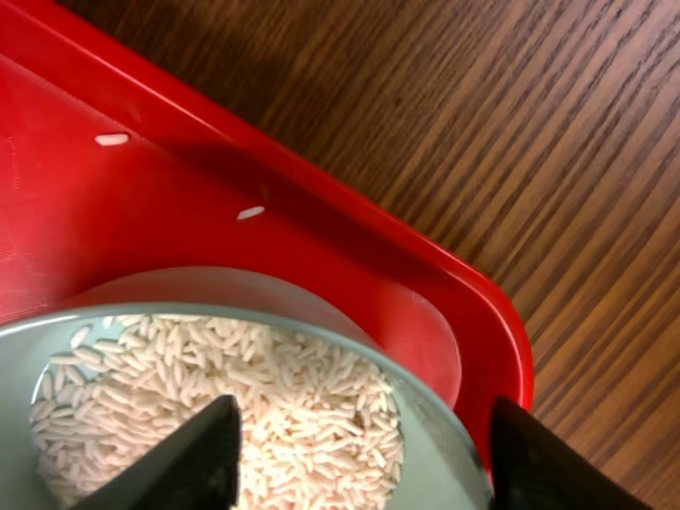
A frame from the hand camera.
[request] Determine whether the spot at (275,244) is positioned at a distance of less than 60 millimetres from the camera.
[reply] No.
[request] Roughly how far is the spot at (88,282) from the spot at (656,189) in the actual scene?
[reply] Somewhere around 150 millimetres.
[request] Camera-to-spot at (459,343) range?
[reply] Approximately 127 millimetres.
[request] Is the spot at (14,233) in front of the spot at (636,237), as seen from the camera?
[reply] Yes.
